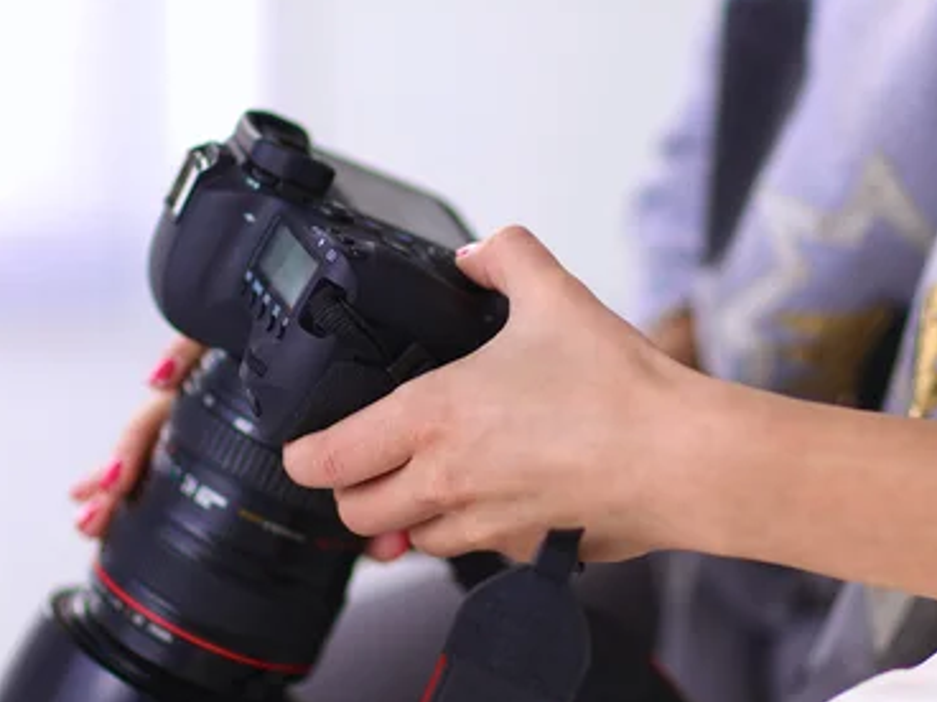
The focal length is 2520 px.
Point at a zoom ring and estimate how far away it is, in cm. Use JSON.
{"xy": [243, 459], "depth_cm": 87.9}
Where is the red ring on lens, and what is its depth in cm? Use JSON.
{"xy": [192, 637], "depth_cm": 89.6}
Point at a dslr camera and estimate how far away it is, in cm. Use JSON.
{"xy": [220, 479], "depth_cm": 88.7}
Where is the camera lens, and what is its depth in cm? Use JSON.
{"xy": [194, 609], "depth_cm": 89.4}
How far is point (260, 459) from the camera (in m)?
0.877
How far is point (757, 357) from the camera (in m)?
1.110
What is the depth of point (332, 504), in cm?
88.8
